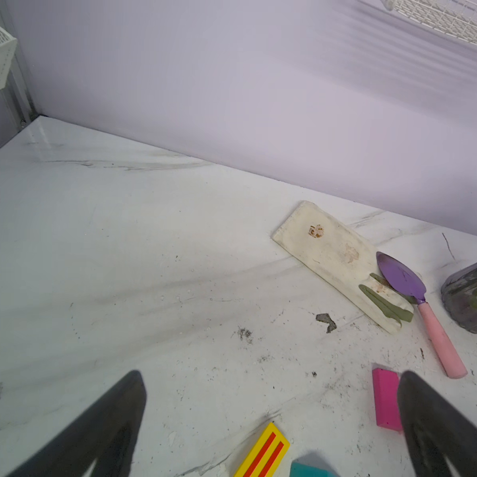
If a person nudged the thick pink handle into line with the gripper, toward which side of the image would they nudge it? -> Left.
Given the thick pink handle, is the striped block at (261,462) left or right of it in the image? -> Left.
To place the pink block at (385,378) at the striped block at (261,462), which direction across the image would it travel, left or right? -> Left.
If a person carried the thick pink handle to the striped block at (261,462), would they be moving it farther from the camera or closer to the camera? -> Closer.
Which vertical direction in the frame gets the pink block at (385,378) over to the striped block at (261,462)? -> Down.
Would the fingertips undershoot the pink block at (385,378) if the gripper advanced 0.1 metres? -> Yep.
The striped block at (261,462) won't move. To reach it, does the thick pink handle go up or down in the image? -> Down.
